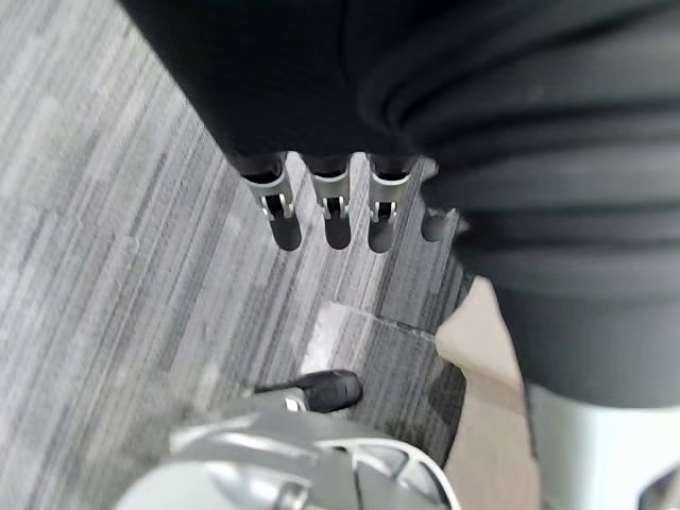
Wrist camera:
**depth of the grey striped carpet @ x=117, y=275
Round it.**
I'd say 51 cm.

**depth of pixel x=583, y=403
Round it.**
I'd say 7 cm.

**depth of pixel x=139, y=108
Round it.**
I'd say 53 cm.

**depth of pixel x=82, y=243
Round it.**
I'd say 50 cm.

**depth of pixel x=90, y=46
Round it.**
I'd say 52 cm.

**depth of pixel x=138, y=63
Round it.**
I'd say 53 cm.

